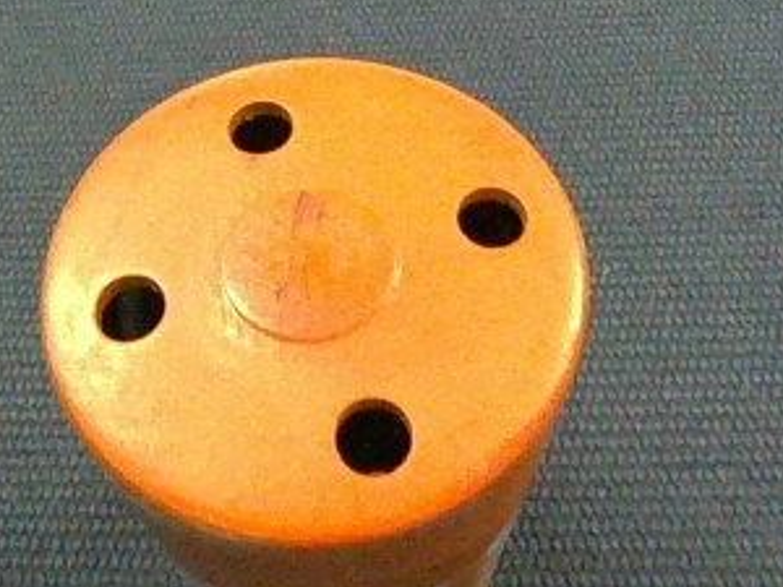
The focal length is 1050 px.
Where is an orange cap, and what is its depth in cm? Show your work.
Pixel: (314, 309)
Edges: (136, 497), (555, 181)
Size in the image = √((555 − 136)² + (497 − 181)²) = 525 px
Real size ≈ 4.1 cm
Depth = focal length × real size ÷ size in the image = 1050 × 4.1 ÷ 525 = 8.2 cm
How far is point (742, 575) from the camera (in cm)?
14.7
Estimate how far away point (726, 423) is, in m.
0.16
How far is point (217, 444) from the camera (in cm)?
7.6
